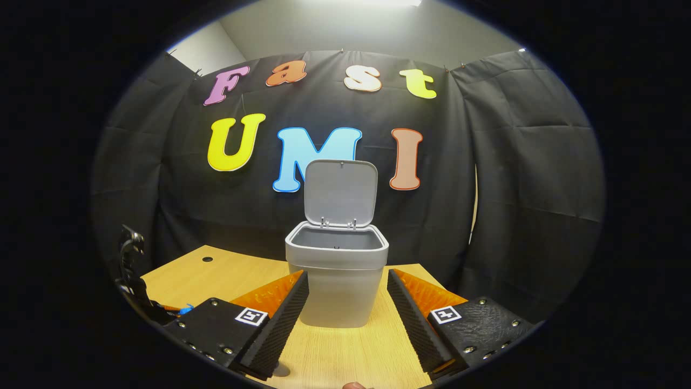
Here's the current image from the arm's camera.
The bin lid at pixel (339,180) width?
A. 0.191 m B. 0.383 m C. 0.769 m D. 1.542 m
A

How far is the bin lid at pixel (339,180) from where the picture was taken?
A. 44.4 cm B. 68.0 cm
A

